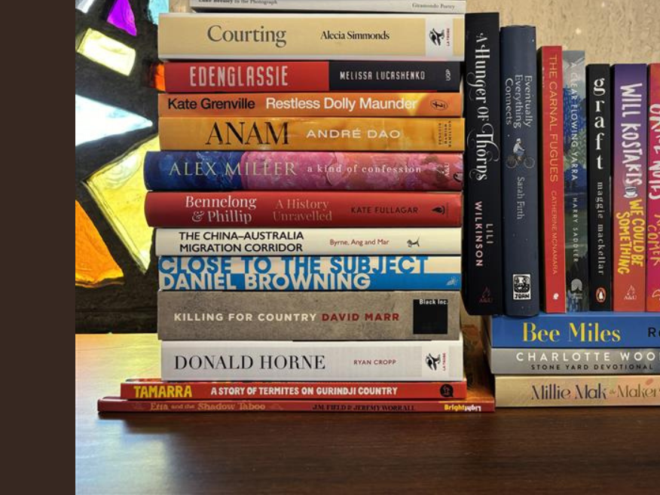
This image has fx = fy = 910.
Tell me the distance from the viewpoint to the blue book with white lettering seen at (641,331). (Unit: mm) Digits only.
707
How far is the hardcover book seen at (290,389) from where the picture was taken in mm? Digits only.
695
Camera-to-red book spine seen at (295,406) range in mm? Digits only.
693
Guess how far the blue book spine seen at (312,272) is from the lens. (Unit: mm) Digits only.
697
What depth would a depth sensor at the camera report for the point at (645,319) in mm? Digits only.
708
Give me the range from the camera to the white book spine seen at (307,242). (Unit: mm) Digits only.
696
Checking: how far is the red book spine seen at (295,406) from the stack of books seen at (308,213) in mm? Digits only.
148
